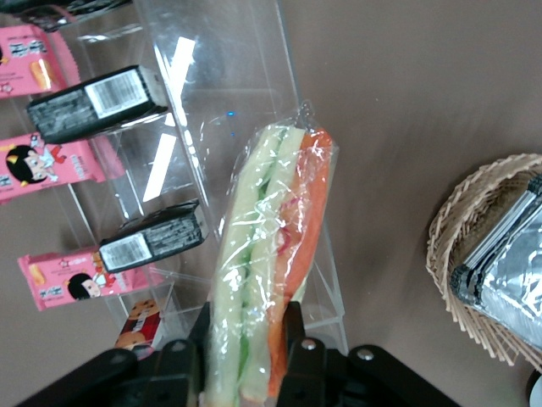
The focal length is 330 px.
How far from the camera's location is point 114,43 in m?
0.310

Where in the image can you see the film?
[254,280]

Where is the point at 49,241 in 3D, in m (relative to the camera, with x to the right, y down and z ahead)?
(-0.257, 0.042, 0.368)

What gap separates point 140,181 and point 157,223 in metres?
0.148

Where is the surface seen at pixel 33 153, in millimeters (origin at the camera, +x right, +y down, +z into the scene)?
(-205, -43, 275)

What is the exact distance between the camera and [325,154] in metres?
0.164

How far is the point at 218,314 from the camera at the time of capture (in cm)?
13.0

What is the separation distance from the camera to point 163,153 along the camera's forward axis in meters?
0.345

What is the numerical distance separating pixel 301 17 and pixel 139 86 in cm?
19.7

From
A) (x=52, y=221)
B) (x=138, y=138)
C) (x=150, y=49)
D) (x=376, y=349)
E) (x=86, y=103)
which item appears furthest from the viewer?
(x=52, y=221)

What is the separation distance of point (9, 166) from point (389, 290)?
1.394 feet

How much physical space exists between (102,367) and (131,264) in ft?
0.461

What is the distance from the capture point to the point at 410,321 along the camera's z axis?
434 millimetres

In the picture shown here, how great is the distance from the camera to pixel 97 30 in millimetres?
304

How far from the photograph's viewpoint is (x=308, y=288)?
1.278 ft

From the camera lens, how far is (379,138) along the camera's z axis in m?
0.358

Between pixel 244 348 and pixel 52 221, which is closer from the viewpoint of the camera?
pixel 244 348

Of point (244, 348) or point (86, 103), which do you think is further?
point (86, 103)
